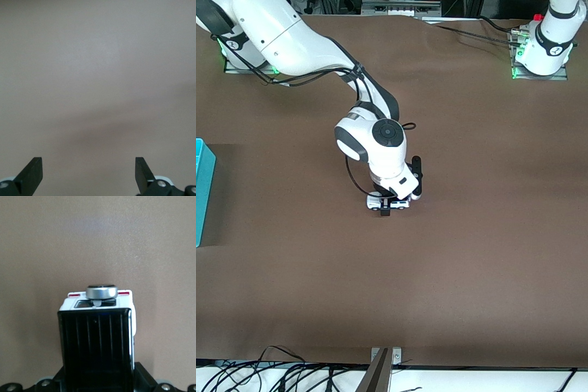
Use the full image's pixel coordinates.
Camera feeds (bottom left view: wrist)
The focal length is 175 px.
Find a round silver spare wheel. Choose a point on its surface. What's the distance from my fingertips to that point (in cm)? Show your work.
Where the fingertips would meet: pixel (106, 367), depth ≈ 16.4 cm
Round silver spare wheel: pixel (101, 291), depth ≈ 11.2 cm
Forward = object depth − fingertip depth = 11.2 − 16.4 = -5.2 cm
Right of the fingertips ≈ 0.1 cm
Down from the fingertips ≈ -6.8 cm
Straight-line distance = √(forward² + right² + down²) = √((-5.2)² + 0.1² + (-6.8)²) = 8.6 cm
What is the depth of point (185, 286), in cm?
16.4
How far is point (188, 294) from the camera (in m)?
0.166
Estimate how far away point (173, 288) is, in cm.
16.3
